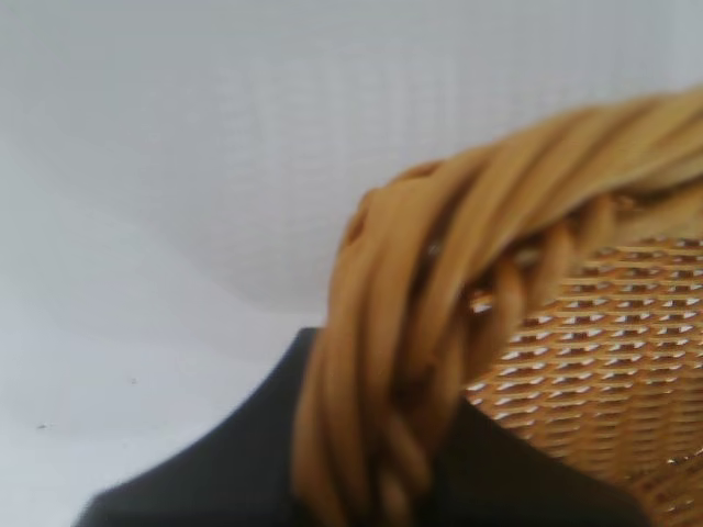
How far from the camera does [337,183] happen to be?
0.234m

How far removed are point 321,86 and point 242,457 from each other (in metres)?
0.177

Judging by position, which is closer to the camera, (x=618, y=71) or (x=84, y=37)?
(x=84, y=37)

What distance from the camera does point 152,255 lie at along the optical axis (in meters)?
0.219

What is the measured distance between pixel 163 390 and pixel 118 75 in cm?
12.4

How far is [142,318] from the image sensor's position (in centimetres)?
22.4

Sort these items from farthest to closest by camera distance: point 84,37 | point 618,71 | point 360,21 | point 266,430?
point 618,71
point 360,21
point 84,37
point 266,430

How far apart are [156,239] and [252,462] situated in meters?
0.166

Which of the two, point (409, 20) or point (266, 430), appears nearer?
point (266, 430)

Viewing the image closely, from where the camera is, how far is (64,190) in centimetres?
20.5

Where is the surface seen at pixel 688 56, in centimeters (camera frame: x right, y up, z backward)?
(14.6, 8.4, -25.3)

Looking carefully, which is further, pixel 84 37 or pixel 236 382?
pixel 236 382

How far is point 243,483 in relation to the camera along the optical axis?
0.202 ft

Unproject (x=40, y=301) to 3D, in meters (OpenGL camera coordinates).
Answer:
(-0.117, -0.020, -0.211)

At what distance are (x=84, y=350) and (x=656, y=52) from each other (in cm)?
26.9

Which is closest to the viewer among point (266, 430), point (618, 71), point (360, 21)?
point (266, 430)

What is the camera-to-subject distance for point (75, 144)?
0.665 feet

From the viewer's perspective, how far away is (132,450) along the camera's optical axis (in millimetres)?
235

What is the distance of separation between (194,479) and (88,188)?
171 millimetres

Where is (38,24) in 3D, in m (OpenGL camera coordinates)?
(-0.107, 0.075, -0.192)

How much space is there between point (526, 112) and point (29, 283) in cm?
21.0

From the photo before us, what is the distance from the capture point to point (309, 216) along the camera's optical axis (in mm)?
234

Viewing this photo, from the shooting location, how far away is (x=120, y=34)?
7.84 inches
